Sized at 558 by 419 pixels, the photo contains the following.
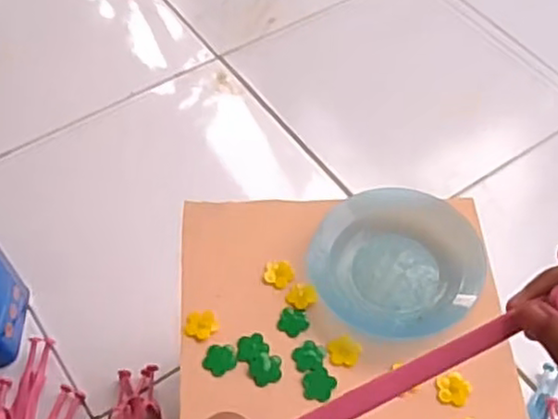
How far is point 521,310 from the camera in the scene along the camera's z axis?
0.857 feet

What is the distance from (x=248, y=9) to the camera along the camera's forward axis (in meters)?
1.077

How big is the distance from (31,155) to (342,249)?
56.6 centimetres

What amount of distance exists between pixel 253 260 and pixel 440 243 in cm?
14.5

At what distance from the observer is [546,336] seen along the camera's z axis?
25.2 centimetres

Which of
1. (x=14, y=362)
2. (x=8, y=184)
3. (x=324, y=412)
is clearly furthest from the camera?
(x=8, y=184)

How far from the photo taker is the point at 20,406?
27.64 inches

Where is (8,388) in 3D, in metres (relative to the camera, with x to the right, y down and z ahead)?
(-0.282, 0.188, 0.726)

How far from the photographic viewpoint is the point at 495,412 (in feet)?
1.491

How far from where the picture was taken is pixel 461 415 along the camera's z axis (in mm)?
456

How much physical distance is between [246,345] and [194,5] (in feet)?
2.370

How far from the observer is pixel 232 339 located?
1.630 feet

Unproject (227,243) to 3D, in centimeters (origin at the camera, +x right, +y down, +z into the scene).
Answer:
(-4.1, 2.7, 54.0)

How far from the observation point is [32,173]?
92.0 cm

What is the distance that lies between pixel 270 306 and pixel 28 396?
337 mm

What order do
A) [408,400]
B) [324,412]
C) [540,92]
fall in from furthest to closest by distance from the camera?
[540,92] → [408,400] → [324,412]

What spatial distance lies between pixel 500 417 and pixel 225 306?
211mm

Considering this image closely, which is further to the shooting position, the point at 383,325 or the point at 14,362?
the point at 14,362

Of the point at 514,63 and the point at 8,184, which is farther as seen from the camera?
the point at 514,63

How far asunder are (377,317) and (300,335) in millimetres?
59

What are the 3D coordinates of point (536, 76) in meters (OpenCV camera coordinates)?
(0.386, -0.200, 1.011)

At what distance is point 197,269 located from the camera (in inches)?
20.84

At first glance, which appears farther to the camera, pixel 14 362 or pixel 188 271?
pixel 14 362
